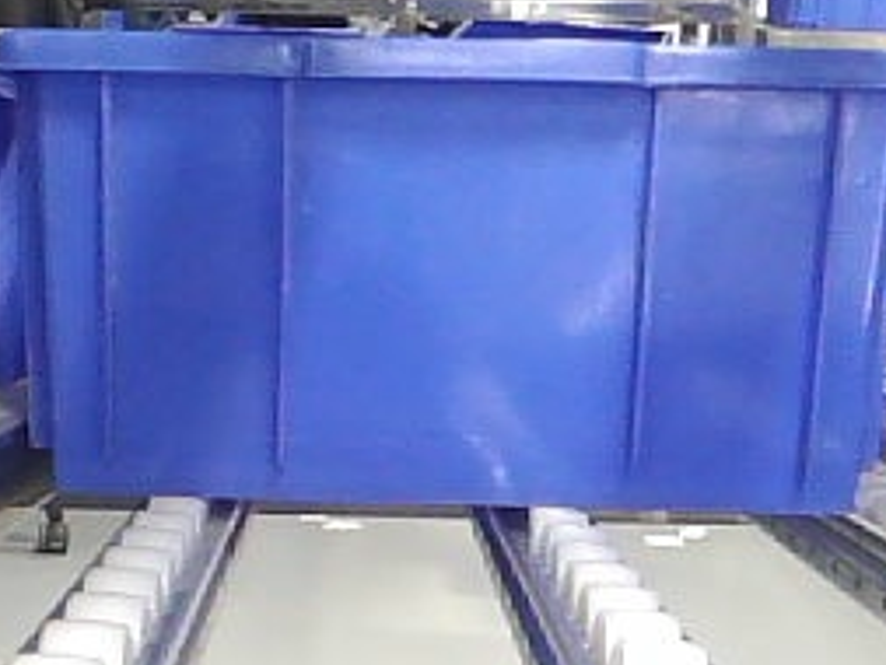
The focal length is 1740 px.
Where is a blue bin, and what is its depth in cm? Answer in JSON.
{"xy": [341, 267], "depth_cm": 66.4}
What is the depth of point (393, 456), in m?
0.682
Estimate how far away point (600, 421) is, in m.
0.677
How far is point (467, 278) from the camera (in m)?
0.663
